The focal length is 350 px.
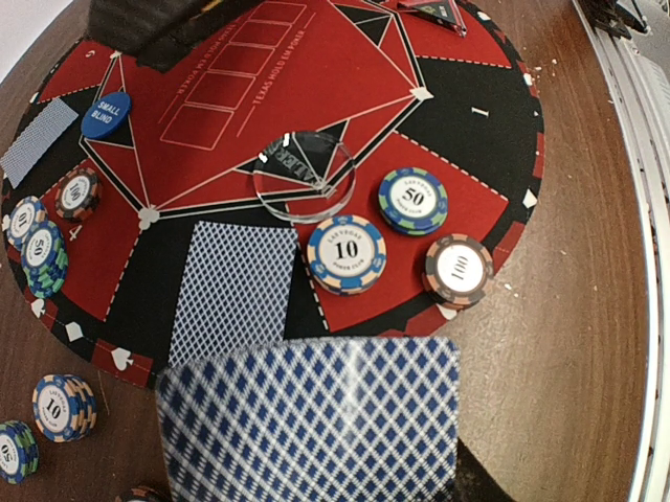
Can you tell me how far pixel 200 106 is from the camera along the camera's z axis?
226mm

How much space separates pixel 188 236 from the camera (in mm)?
193

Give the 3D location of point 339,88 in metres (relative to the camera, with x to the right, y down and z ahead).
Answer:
(-0.003, -0.124, 0.232)

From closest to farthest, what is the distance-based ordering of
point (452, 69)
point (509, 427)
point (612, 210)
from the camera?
point (509, 427) → point (612, 210) → point (452, 69)

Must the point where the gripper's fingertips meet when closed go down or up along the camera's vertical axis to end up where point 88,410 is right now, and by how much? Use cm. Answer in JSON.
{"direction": "down", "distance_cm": 3.3}

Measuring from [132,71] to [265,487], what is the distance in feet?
1.084

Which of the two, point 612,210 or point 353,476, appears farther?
point 612,210

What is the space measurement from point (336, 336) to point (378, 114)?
0.487 feet

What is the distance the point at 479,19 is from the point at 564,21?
0.140 meters

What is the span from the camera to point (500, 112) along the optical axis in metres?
0.232

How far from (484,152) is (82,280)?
10.96 inches

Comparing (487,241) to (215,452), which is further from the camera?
(487,241)

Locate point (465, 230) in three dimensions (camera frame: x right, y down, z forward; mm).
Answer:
(71, -18, 199)

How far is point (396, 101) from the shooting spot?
0.754 ft

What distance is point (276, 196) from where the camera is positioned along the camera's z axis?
199 millimetres

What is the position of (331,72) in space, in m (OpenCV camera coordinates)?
(-0.010, -0.141, 0.238)

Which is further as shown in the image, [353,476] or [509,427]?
[509,427]

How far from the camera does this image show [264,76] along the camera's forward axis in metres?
0.236

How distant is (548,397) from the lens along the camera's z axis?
171 millimetres

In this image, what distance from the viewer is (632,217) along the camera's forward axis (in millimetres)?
212

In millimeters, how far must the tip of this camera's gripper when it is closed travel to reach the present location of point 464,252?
125

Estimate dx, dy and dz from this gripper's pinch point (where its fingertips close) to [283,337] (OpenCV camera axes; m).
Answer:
(-0.033, -0.014, 0.083)

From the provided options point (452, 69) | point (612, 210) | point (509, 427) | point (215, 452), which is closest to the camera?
point (215, 452)

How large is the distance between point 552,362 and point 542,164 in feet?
0.448

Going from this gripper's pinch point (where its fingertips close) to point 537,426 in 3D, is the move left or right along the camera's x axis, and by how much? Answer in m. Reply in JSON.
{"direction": "right", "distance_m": 0.109}

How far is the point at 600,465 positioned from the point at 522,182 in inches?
7.67

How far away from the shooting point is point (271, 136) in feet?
0.712
